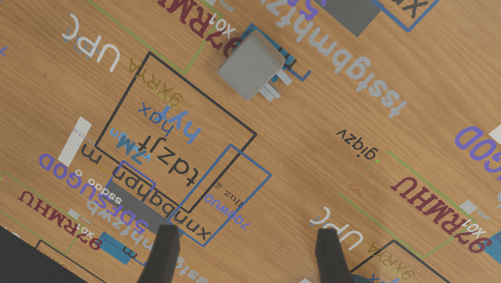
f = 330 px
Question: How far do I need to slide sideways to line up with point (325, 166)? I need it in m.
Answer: Right 0.074m.

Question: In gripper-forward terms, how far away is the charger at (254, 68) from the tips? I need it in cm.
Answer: 18.1cm.

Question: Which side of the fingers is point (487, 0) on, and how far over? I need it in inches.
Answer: Right 7.1in.

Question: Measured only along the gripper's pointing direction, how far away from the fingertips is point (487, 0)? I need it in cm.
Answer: 19.7cm.

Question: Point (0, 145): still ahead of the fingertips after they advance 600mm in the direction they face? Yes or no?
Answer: No.

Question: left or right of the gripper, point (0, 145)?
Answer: Left.

